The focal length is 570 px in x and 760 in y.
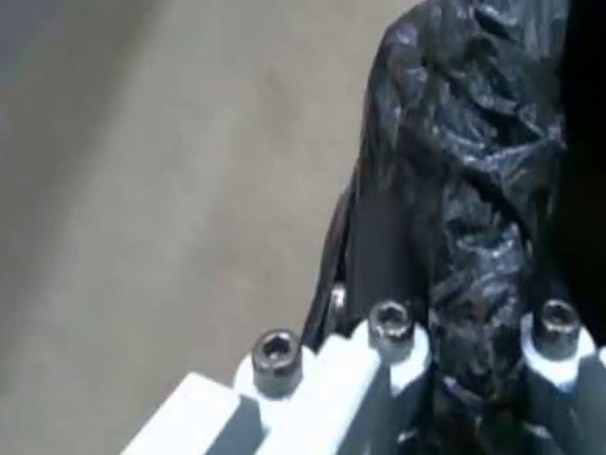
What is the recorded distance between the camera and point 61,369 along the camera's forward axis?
1.657 feet

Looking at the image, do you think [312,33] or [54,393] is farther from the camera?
[312,33]

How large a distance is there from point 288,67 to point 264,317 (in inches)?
8.82

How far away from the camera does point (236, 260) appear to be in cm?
53.5

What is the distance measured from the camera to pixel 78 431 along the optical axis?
0.482 m

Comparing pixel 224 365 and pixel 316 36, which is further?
pixel 316 36

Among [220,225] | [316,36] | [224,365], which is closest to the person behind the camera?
[224,365]

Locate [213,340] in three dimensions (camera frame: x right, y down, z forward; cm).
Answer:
(-7.3, 7.1, 50.2)

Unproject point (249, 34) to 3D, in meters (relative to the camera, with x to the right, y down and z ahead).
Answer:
(-0.057, -0.163, 0.649)

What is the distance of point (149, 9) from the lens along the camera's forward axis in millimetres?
679

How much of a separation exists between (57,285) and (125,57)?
0.696 feet

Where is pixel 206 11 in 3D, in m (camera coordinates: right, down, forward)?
(-0.108, -0.188, 0.670)

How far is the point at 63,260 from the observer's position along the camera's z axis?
1.800ft

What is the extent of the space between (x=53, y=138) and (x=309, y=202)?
0.266 m

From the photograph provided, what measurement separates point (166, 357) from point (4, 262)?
0.556 ft

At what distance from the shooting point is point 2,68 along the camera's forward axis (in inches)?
25.24

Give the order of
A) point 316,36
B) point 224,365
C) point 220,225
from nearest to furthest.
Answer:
point 224,365, point 220,225, point 316,36

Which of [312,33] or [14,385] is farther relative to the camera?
[312,33]

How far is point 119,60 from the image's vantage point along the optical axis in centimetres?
65.1

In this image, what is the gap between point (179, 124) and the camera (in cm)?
60.5

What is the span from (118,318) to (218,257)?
0.091 meters

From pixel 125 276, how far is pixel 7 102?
0.718ft

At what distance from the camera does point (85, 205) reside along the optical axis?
0.573 metres
